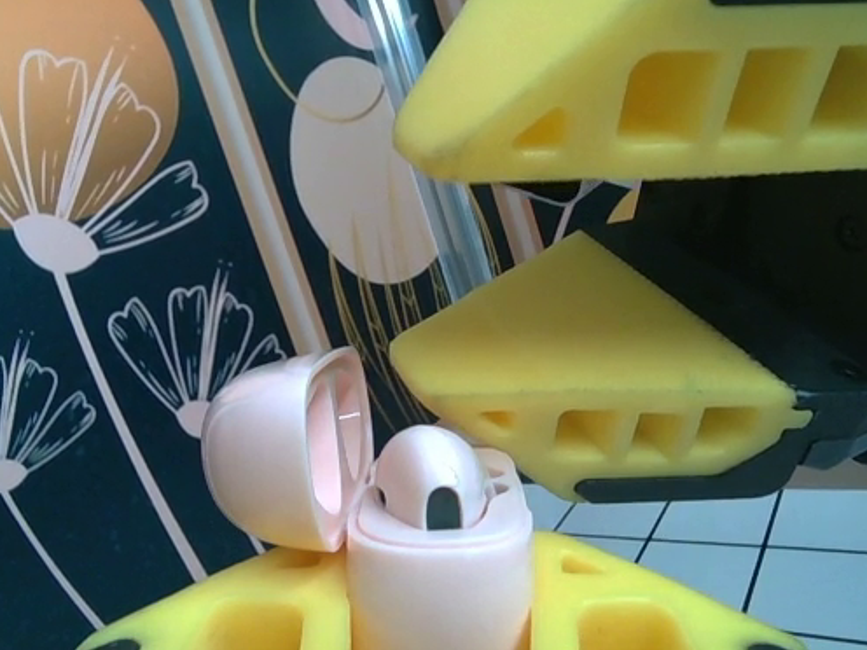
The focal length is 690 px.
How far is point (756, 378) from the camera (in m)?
0.11
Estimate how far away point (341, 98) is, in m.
0.74
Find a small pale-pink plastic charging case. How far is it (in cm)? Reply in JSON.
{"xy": [287, 442], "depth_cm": 7.1}
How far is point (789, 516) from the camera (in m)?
0.60
